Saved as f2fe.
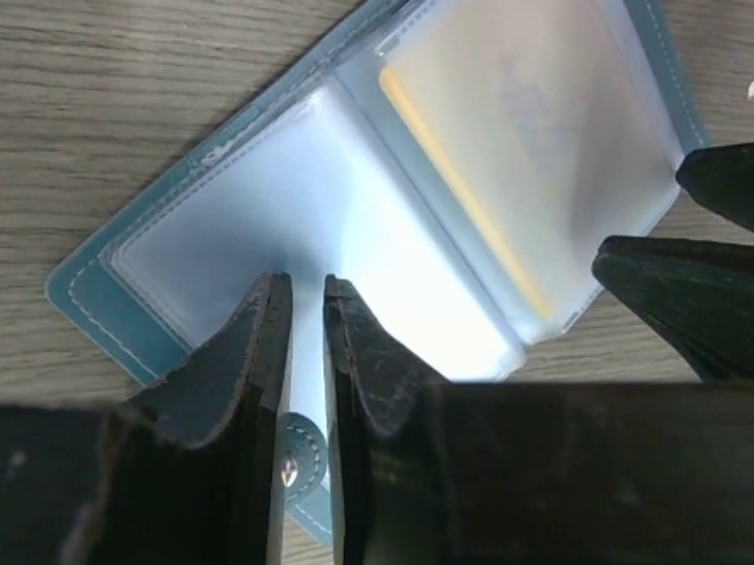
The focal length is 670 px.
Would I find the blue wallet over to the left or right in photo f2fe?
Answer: Right
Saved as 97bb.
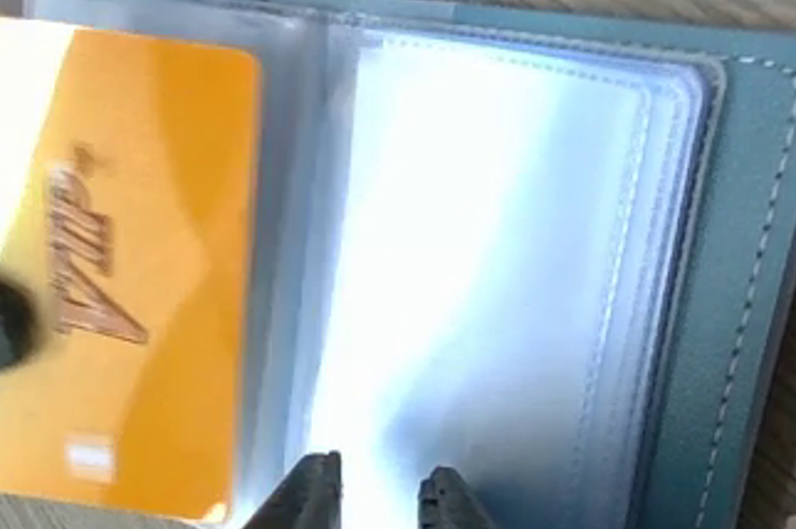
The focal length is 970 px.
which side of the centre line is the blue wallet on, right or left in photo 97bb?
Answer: Right
